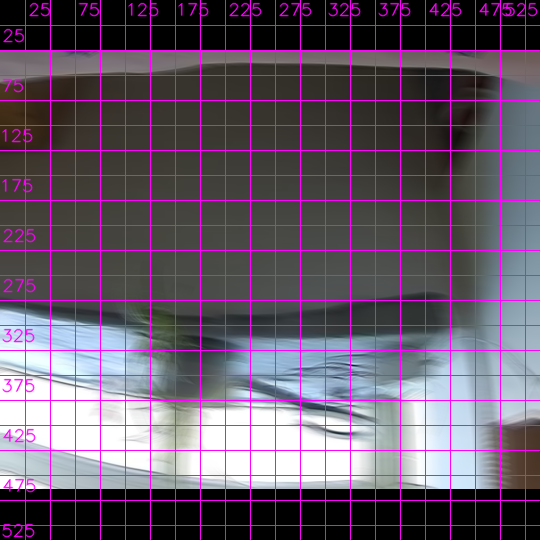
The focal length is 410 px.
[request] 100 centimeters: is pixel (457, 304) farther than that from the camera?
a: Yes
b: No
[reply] b
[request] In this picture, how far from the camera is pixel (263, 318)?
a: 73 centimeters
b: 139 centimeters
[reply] a
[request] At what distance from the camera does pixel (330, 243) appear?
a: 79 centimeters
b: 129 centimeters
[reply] a
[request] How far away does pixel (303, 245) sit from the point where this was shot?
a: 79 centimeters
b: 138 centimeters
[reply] a
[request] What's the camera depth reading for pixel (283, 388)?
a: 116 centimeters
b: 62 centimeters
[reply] a
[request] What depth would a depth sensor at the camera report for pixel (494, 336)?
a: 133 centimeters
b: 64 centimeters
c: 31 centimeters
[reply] b
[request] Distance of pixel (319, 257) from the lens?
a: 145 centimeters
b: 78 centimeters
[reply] b
